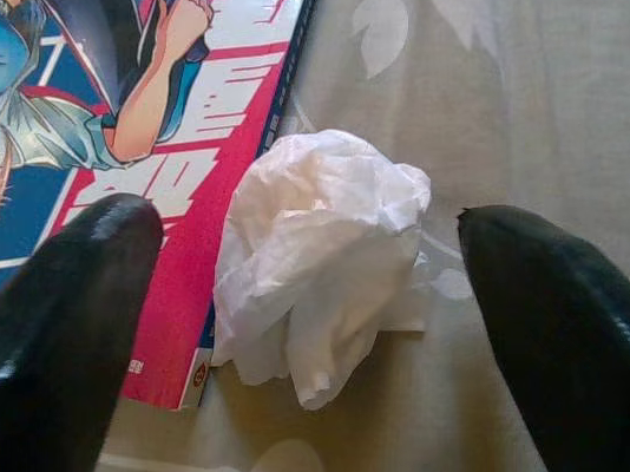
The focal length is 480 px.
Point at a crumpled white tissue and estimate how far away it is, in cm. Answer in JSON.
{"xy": [322, 260], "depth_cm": 9.0}
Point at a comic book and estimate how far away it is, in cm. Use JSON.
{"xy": [99, 141], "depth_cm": 13.8}
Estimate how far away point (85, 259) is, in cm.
6.9
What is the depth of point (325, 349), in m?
0.104
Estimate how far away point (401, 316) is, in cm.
12.2
